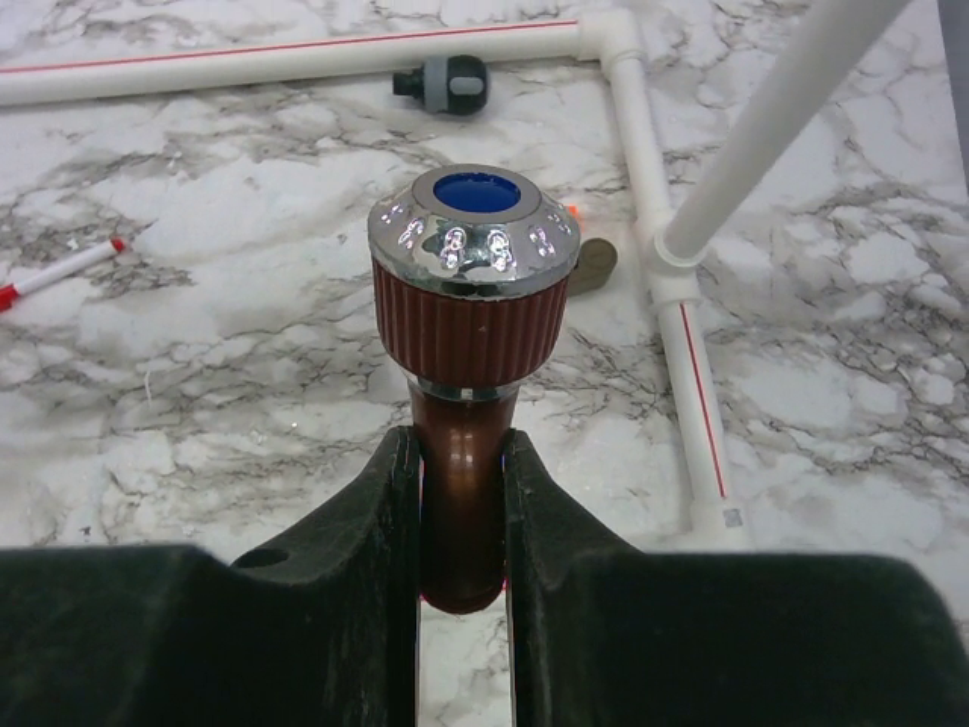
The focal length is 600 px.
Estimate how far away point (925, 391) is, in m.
0.398
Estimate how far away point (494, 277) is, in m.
0.093
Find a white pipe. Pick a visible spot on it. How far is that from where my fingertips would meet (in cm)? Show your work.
Where the fingertips would meet: at (465, 446), depth ≈ 14.9 cm
White pipe: at (836, 31), depth ≈ 19.4 cm
Forward = object depth - fingertip depth = 19.4 - 14.9 = 4.5 cm
Right of the fingertips ≈ 12.1 cm
Down from the fingertips ≈ -13.1 cm
Distance = sqrt(forward^2 + right^2 + down^2) = sqrt(4.5^2 + 12.1^2 + (-13.1)^2) = 18.4 cm
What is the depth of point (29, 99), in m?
0.428
